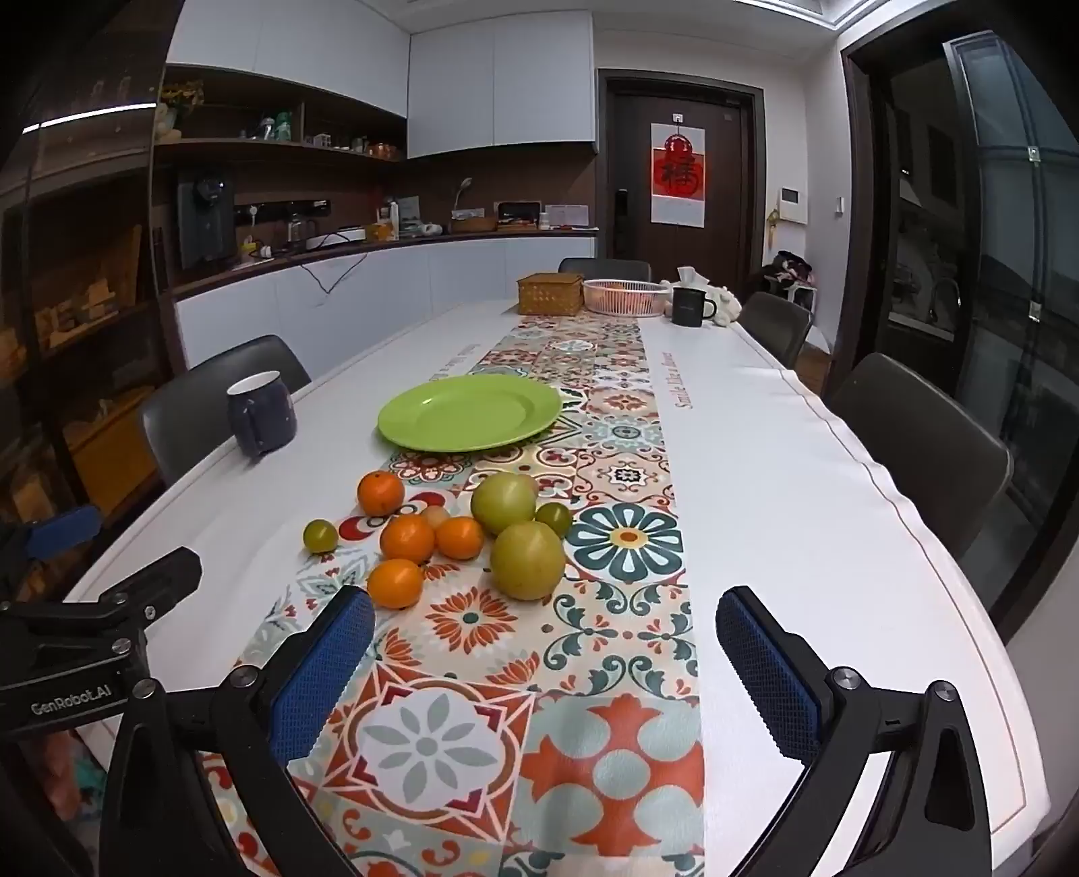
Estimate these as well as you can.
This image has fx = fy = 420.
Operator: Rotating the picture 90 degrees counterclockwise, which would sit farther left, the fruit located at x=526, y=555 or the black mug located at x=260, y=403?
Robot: the black mug
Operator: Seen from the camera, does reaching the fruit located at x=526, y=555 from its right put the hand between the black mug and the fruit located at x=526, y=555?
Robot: no
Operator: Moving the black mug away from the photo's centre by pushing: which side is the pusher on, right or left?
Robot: right
